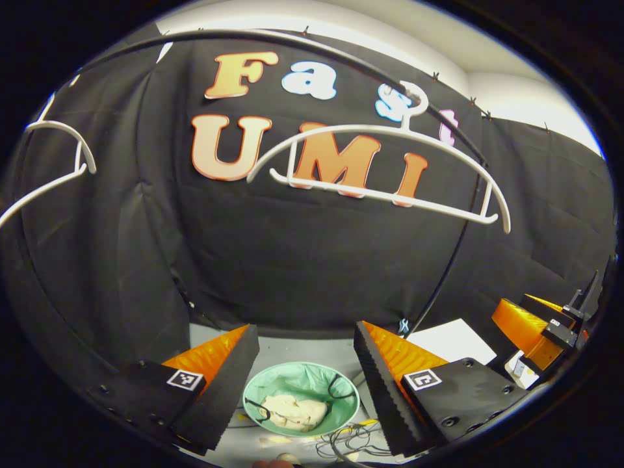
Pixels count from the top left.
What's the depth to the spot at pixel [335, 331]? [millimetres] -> 1196 mm
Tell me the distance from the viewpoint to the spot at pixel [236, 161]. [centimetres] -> 72.9 cm
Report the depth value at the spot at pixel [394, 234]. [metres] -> 0.874 m
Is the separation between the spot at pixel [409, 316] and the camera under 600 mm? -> no
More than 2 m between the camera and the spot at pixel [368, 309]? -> no
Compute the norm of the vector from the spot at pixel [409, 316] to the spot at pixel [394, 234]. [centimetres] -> 66.7 cm
